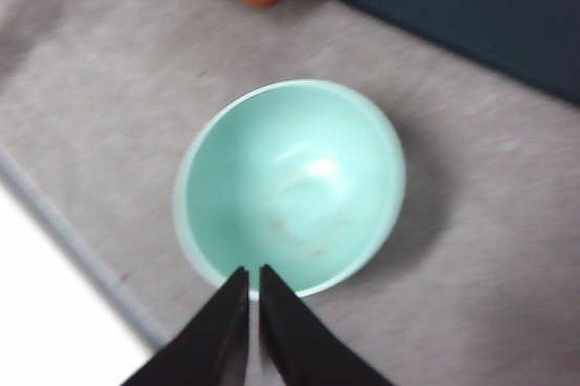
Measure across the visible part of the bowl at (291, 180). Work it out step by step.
Physical size: about 12.6 cm
Opposite edges: (175, 188), (403, 188)
Apparent size = 403 - 175 = 228 px
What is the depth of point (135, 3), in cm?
41.4
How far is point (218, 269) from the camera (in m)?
0.260
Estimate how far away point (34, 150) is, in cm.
39.2
